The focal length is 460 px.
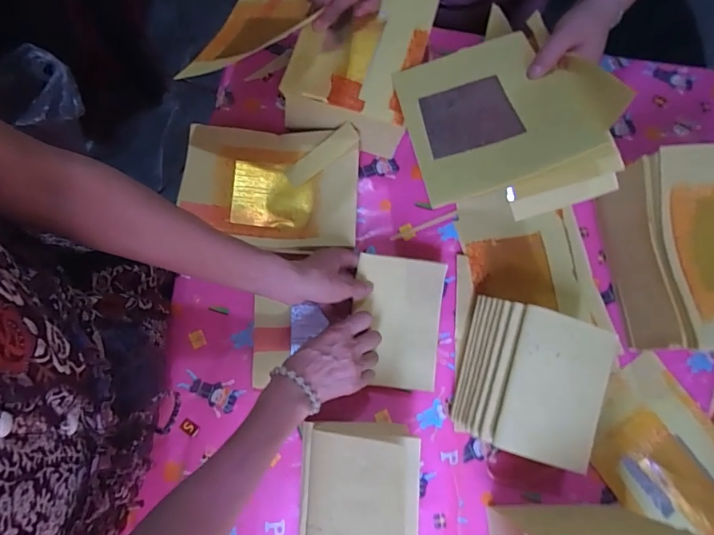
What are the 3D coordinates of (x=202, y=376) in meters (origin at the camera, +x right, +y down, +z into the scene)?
(-0.196, 0.138, 0.578)

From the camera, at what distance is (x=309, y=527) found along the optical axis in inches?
19.30

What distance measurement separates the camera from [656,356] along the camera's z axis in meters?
0.626

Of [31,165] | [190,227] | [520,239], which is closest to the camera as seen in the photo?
[31,165]

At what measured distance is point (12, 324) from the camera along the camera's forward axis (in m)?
0.231

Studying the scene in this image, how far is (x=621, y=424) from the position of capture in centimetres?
60.4

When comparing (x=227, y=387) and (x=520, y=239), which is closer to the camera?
(x=227, y=387)

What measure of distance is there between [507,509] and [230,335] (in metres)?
0.402

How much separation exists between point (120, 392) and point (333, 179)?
35.1cm

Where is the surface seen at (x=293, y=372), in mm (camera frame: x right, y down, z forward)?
(-67, 111, 487)

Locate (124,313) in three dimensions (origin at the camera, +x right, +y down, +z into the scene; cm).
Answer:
(-23.8, 4.7, 46.2)

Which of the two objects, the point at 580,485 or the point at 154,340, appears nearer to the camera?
the point at 154,340

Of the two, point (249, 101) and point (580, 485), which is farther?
point (249, 101)

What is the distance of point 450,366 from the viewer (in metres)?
0.609

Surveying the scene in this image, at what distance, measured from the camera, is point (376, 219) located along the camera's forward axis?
2.134ft

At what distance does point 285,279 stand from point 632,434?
48.6 cm

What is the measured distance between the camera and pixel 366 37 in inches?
22.45

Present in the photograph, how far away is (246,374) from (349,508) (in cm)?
20.2

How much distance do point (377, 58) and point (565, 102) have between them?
23.7 centimetres

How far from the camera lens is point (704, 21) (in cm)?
118.8

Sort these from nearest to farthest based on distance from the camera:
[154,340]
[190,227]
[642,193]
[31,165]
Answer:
[31,165] → [190,227] → [154,340] → [642,193]

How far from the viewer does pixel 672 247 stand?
0.529 m

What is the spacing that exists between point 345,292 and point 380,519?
22.9cm
